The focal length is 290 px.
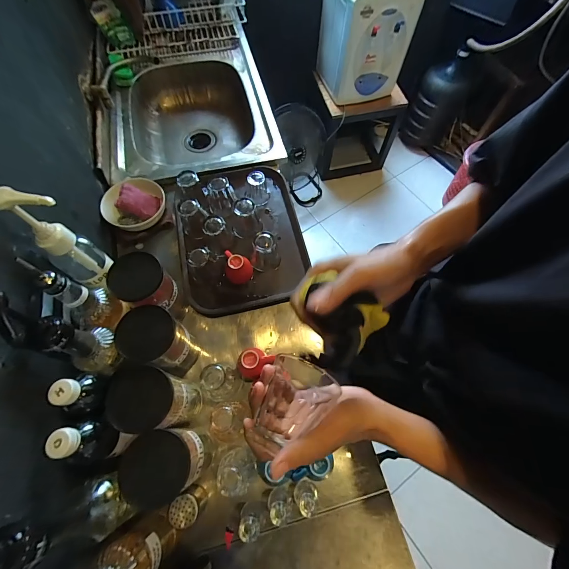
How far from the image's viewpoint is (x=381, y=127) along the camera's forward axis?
199.1cm

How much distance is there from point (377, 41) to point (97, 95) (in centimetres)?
112.8

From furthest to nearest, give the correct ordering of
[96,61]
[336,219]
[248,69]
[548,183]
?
1. [336,219]
2. [248,69]
3. [96,61]
4. [548,183]

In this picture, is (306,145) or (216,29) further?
(306,145)

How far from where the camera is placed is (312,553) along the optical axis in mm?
502

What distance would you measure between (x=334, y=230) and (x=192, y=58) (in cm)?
102.4

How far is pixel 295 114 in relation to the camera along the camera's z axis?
1.377 meters

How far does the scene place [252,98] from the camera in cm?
94.8

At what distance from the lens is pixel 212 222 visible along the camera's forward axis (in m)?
0.677

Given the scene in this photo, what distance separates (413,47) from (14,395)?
71.56 inches

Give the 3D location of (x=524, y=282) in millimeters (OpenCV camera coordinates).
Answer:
(177, -1, 216)

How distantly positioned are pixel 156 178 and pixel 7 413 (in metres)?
0.636

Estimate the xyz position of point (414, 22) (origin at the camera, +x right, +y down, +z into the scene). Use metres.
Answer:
(0.533, -1.075, 1.204)

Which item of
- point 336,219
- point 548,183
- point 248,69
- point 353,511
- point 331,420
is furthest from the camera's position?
point 336,219

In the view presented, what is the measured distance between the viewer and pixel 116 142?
0.861 m

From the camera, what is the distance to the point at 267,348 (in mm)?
641

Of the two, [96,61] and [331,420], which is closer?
[331,420]

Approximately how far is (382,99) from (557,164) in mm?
1572

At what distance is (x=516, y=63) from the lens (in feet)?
4.598

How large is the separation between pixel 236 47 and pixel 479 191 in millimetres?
1089

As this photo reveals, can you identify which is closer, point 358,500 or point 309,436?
point 309,436

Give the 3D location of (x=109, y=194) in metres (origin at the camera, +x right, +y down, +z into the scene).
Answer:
(-0.429, -0.220, 0.718)

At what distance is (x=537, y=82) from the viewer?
1468 millimetres
